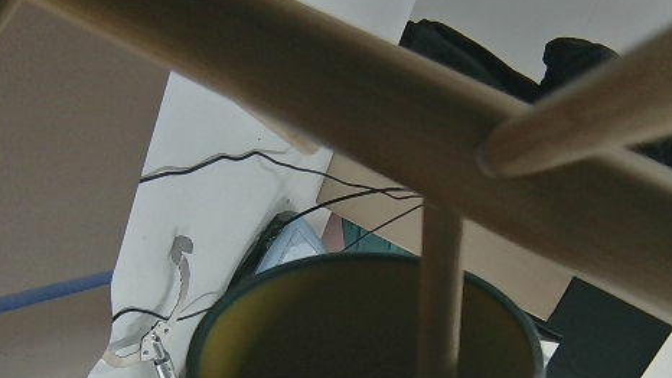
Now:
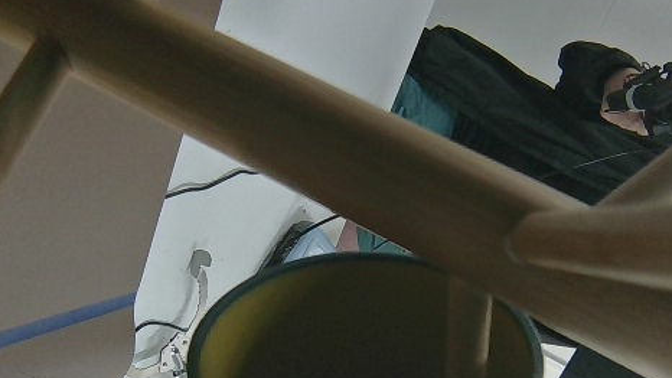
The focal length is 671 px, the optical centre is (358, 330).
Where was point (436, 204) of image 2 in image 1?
[406, 117]
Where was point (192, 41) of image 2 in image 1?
out of view
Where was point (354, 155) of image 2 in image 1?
[320, 67]
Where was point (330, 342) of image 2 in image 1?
moved
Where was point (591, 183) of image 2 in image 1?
hidden
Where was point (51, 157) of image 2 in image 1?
[21, 123]
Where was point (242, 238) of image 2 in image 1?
[225, 226]
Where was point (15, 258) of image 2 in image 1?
out of view
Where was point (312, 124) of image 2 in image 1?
[277, 37]
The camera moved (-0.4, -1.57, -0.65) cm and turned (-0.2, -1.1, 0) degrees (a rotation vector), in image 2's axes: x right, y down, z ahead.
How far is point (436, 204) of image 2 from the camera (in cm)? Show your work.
In image 1: (406, 117)
Lens distortion: small
Corrected for the turn = (406, 117) rotated by (0.2, 1.1, 0) degrees = (419, 114)
Disparity in y = 114 - 204 = -90 px
Pixels from centre = 114 - 330 = -216 px
Depth = (focal length * move down - pixels from centre * move ahead) / disparity = (671 * (-1.57) - (-216) * (-0.65)) / (-90) = (-1053.47 - 140.4) / (-90) = -1193.87 / (-90) = 13.3 cm
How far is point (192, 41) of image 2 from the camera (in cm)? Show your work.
In image 1: out of view, so can't triangulate
Depth by eye ≈ 14.9 cm
